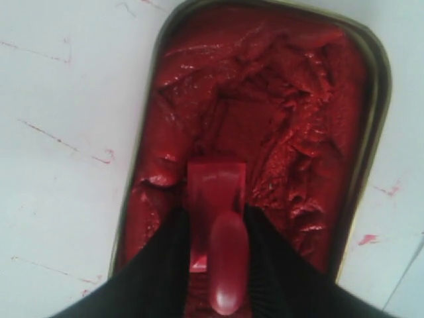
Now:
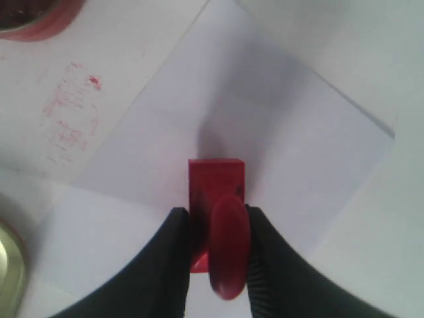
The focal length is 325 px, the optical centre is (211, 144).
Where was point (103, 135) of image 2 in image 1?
out of view
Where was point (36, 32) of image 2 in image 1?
out of view
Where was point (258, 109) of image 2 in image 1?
out of view
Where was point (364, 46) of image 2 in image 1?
out of view
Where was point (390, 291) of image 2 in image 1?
out of view
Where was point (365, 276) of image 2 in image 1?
out of view
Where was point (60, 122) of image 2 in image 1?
out of view
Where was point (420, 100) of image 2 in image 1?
out of view
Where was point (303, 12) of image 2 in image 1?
out of view
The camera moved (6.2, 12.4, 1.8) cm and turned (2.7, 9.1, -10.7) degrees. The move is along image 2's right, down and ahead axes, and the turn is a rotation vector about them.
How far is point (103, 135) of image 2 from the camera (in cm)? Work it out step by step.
Same point in image 1: out of view, so can't triangulate
Depth by eye: about 13.9 cm
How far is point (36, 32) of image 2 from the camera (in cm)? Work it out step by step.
Same point in image 1: out of view, so can't triangulate
Depth by eye: about 11.7 cm
